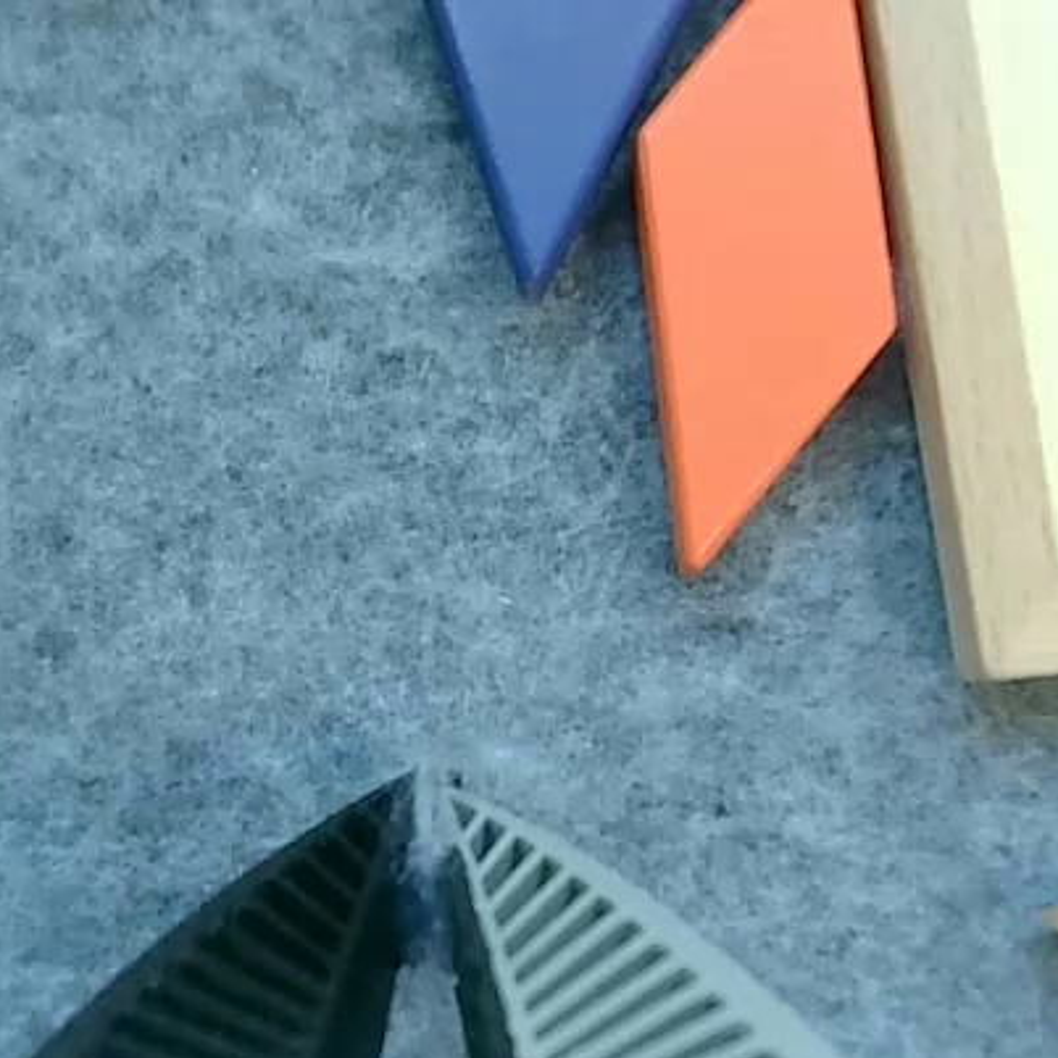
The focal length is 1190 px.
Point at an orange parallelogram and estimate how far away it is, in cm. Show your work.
Pixel: (772, 314)
Endpoints: (649, 296), (887, 268)
Size in pixels = √((887 - 649)² + (296 - 268)²) = 240 px
True size ≈ 2.5 cm
Distance = focal length · true size / size in pixels = 1190 · 2.5 / 240 = 12.4 cm
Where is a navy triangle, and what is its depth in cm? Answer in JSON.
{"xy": [556, 77], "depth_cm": 12.5}
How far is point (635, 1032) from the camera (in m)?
0.085
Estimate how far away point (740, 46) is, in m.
0.125
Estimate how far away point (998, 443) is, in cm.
12.7
